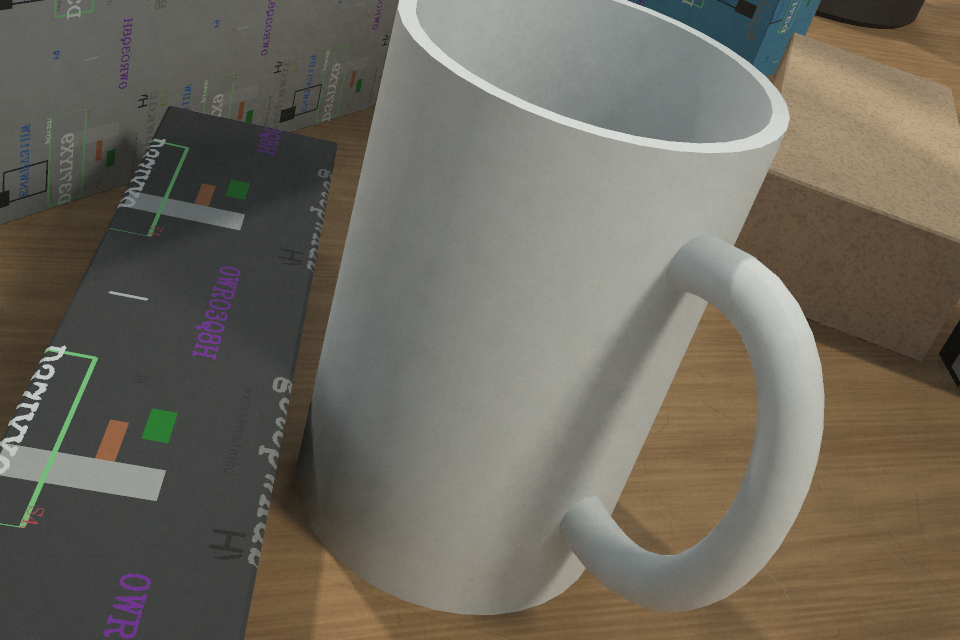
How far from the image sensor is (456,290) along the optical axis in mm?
180

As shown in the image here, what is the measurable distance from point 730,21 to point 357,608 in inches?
15.06

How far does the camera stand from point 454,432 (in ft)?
0.64

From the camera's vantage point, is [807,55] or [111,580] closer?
[111,580]

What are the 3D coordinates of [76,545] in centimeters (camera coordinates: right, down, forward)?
(-6.1, 3.4, 16.7)

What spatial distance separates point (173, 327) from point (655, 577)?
0.338 feet

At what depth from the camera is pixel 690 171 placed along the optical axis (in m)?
0.17

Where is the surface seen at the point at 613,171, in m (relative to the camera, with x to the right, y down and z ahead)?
(0.020, -0.022, 0.164)

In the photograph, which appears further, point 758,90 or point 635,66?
point 635,66

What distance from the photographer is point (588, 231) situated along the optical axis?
6.68 inches

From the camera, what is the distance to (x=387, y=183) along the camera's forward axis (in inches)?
7.27

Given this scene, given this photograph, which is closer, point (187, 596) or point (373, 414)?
point (187, 596)

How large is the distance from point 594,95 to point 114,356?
108 millimetres

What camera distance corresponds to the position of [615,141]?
0.528 ft

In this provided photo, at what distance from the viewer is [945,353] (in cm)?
35.3

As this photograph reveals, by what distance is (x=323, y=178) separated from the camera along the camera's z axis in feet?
0.91

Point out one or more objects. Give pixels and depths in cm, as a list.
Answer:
- box (862, 198): 33.4 cm

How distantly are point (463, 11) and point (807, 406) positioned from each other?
0.324 feet
